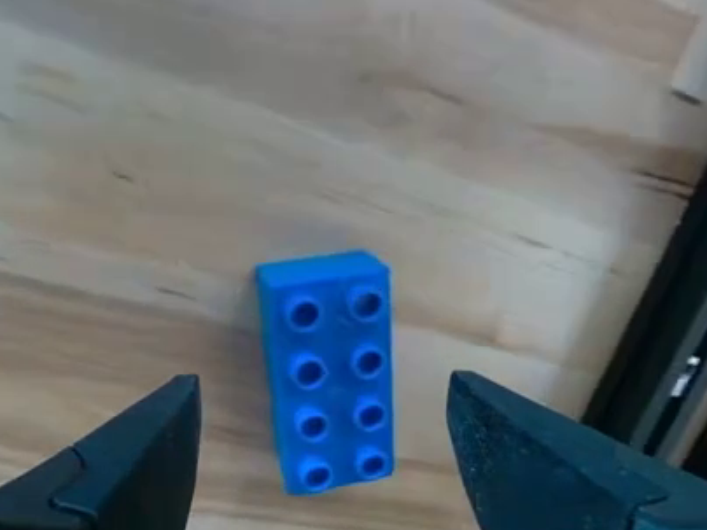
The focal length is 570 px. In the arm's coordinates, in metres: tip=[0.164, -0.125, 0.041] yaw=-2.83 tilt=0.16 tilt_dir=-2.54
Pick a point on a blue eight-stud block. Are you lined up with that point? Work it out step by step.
Blue eight-stud block: pixel (326, 369)
Spot straight below the gripper: (297, 326)
Error right in the picture ≈ 0.007 m
Error up in the picture ≈ -0.013 m
Picture right, in the arm's axes = (cos(yaw), sin(yaw)) = (cos(-2.83), sin(-2.83)) = (-0.952, -0.307)
Picture up, in the arm's axes = (-sin(yaw), cos(yaw)) = (0.307, -0.952)
Move = error right * picture right + error up * picture up = 0.007 * (-0.952, -0.307) + (-0.013) * (0.307, -0.952) = (-0.011, 0.010) m
New position = tip + move = (0.164, -0.125) + (-0.011, 0.010) = (0.153, -0.115) m
Length of the move = sqrt((-0.011)^2 + 0.010^2) = 0.015 m
Lined up (within 0.02 m)? 0.015 < 0.02, so yes
